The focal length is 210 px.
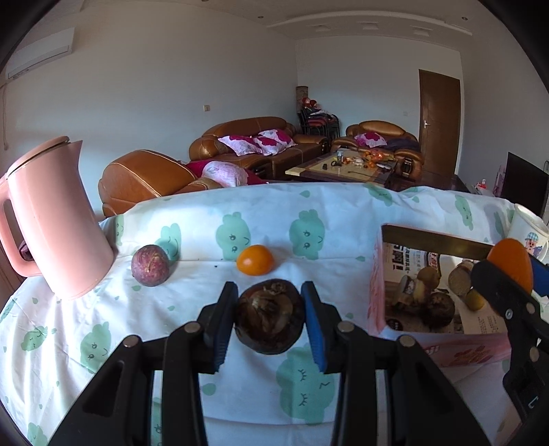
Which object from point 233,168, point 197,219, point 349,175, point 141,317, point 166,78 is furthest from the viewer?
point 166,78

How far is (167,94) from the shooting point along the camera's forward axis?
1.838m

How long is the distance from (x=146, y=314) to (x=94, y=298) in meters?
0.104

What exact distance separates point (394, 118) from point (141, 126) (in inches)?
164.05

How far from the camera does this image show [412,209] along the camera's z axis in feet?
0.795

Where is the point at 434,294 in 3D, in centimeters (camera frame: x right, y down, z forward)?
(15.9, 5.8, 14.8)

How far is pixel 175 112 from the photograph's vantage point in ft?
6.609

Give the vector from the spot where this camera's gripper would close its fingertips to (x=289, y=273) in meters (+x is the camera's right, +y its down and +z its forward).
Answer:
(0.023, 0.008, 0.099)

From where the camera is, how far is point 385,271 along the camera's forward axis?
8.51 inches

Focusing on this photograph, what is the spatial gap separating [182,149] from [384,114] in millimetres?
3649

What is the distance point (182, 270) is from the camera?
9.78 inches

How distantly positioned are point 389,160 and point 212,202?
7.442 feet

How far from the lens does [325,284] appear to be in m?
0.213

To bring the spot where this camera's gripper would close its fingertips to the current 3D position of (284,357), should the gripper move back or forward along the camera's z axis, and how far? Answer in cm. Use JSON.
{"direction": "forward", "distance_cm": 1.9}

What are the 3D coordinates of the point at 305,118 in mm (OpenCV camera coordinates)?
(728, -2267, 3600)

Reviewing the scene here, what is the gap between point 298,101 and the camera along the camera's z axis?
12.486 ft

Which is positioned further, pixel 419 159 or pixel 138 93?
pixel 419 159

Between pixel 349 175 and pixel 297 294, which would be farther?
pixel 349 175

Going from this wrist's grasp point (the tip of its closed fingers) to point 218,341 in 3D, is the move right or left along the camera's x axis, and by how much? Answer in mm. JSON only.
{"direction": "left", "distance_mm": 20}

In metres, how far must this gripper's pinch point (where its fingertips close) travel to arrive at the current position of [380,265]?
0.107

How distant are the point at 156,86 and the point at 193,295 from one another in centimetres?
256.6

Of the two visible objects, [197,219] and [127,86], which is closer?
[197,219]

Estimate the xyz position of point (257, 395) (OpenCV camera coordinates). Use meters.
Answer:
(-0.008, 0.119, 0.121)

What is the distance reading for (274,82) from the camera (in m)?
3.174

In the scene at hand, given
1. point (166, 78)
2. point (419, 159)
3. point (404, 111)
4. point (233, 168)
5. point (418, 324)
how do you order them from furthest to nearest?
point (404, 111)
point (419, 159)
point (166, 78)
point (233, 168)
point (418, 324)

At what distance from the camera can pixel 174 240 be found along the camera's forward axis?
0.270 m

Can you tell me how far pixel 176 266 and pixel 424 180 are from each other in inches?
151.77
